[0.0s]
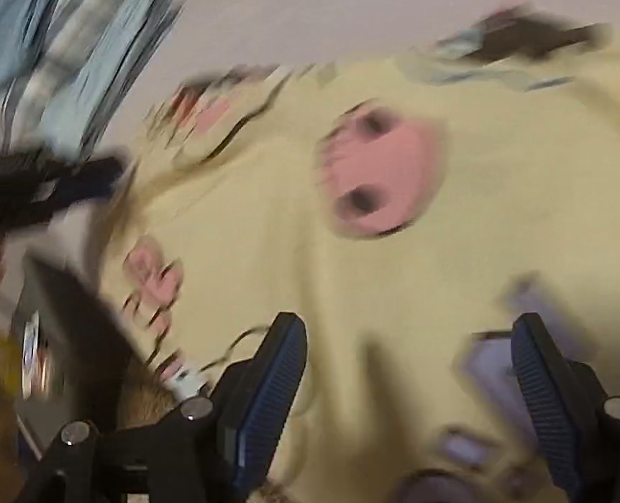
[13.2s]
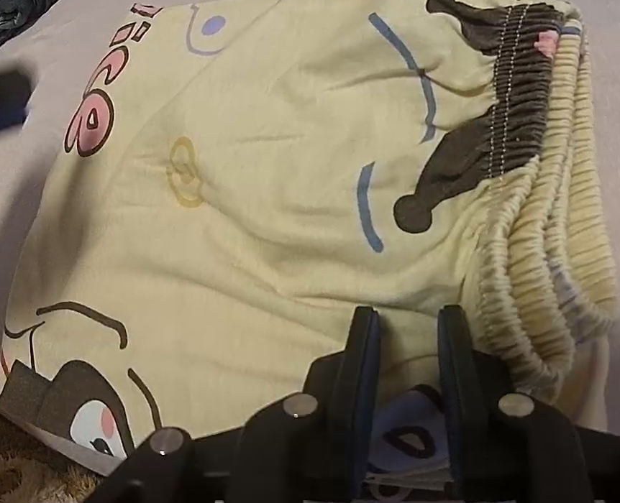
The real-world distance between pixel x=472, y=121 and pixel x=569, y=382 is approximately 7.3 centimeters.
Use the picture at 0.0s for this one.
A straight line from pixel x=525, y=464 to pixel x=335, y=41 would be 25.3 centimeters long.
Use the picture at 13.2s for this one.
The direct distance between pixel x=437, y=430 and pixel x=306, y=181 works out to 7.6 centimeters.
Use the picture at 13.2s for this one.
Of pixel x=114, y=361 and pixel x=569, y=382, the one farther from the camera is pixel x=114, y=361.
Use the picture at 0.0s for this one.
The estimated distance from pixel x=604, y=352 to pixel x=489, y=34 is 15.5 centimeters.
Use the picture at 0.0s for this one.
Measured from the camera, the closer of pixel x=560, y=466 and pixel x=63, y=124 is pixel x=560, y=466.
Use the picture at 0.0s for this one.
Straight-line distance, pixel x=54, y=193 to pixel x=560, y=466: 39.2 centimeters.
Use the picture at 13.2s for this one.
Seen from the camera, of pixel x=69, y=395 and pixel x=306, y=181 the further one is pixel x=69, y=395.
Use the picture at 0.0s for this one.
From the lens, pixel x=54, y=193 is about 33.7 centimeters away.
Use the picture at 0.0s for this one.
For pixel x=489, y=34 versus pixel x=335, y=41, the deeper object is pixel x=335, y=41.
